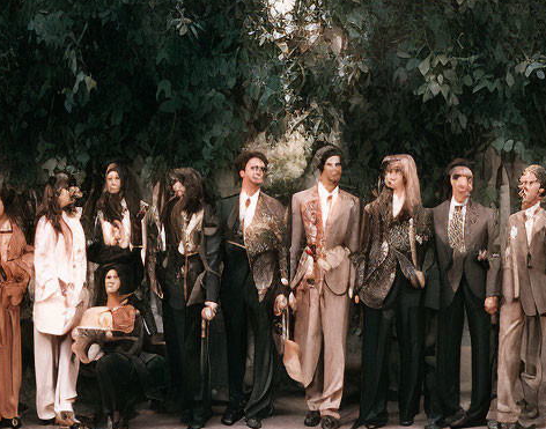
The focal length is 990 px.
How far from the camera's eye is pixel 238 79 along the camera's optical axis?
9.74 m

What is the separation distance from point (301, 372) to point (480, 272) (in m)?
1.60

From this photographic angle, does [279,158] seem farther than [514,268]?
Yes

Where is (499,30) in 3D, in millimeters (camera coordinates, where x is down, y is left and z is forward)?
(-1698, -2088, 9041)

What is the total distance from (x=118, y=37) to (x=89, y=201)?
1.66 m

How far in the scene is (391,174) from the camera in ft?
25.1

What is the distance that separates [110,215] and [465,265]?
2.79 m

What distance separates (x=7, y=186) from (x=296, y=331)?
2.58 metres

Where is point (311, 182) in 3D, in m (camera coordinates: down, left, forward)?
(-0.34, -0.41, 10.47)

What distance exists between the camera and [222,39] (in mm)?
9459

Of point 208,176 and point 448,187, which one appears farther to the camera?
point 208,176

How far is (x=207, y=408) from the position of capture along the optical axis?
304 inches

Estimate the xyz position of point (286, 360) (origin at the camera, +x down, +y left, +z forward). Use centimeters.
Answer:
(112, -10, 760)

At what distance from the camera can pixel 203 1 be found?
9266 millimetres

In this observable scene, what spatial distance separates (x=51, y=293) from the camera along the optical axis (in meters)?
7.65

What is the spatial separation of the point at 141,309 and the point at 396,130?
11.2 feet

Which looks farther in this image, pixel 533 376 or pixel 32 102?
pixel 32 102

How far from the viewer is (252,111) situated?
1020 cm

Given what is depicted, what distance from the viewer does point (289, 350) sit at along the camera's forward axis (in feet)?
24.9

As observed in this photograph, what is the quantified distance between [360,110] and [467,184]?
2.26m

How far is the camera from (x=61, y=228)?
774 centimetres
